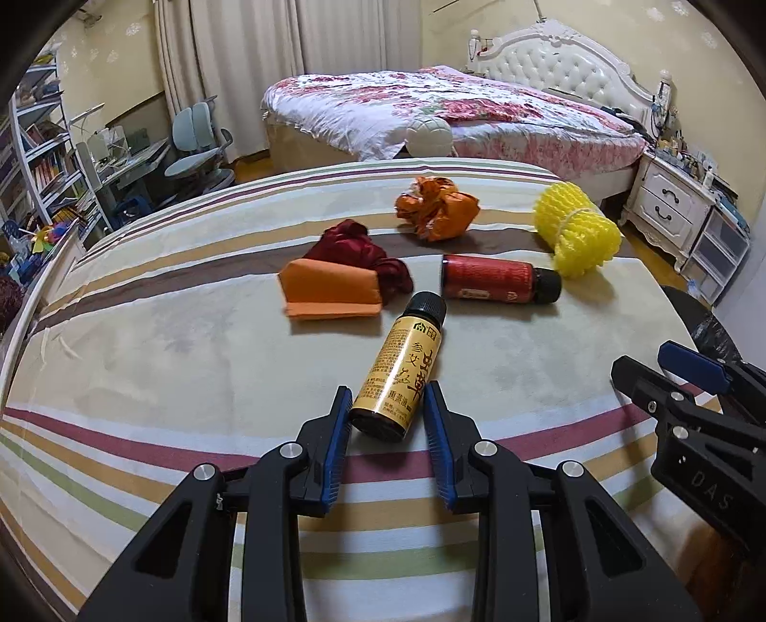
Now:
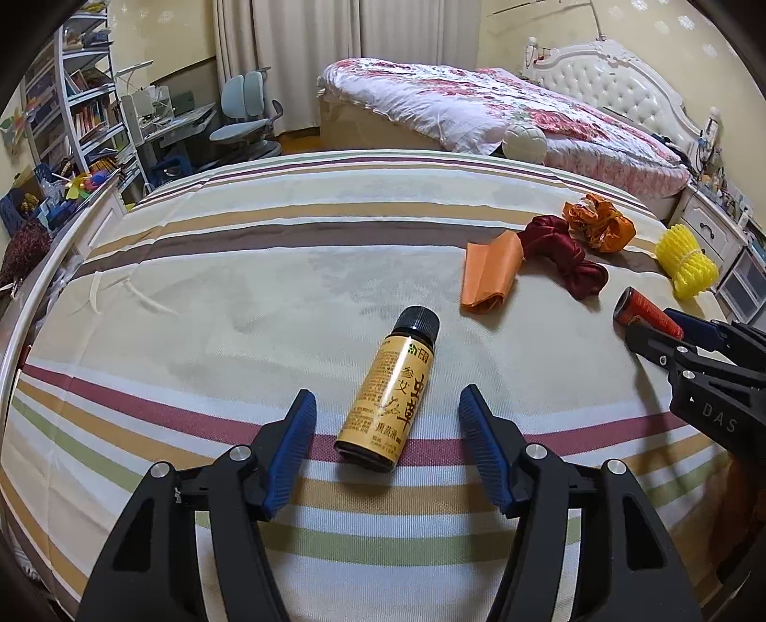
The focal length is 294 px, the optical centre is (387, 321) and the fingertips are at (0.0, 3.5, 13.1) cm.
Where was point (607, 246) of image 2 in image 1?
[437, 232]
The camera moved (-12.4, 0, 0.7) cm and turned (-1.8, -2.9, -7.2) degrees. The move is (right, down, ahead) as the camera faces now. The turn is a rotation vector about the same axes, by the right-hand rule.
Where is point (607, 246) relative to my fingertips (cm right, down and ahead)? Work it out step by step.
Same point in image 1: (437, 232)
Lens distortion: too large to triangulate
Depth ~ 17.9 cm
Right of the camera ~ 17.5 cm
Down from the camera ~ -6.0 cm
From the fingertips = (right, down, depth) - fingertips = (17.5, -6.0, 17.9) - (0.0, 3.5, 13.1) = (17.5, -9.5, 4.8) cm
Is that point where the fingertips would close? no
